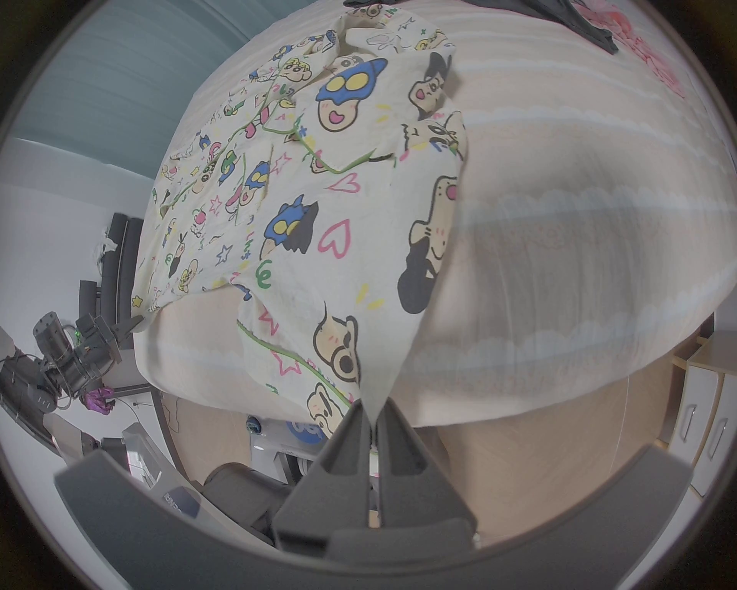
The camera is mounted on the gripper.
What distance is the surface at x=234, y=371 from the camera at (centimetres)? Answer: 15.8
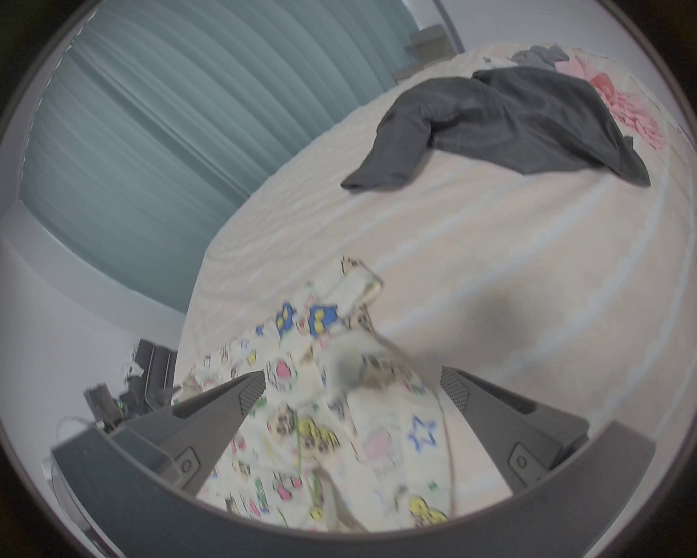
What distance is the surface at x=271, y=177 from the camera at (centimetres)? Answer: 86.2
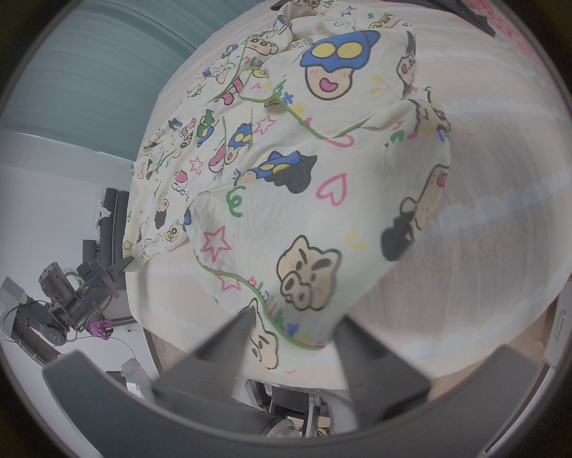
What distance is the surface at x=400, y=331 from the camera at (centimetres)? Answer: 6.7
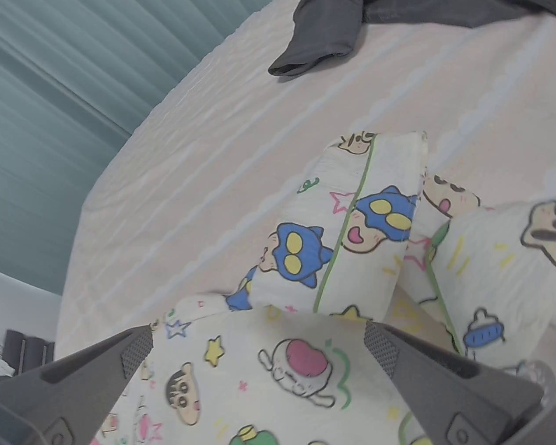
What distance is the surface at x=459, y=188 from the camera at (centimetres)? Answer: 12.9
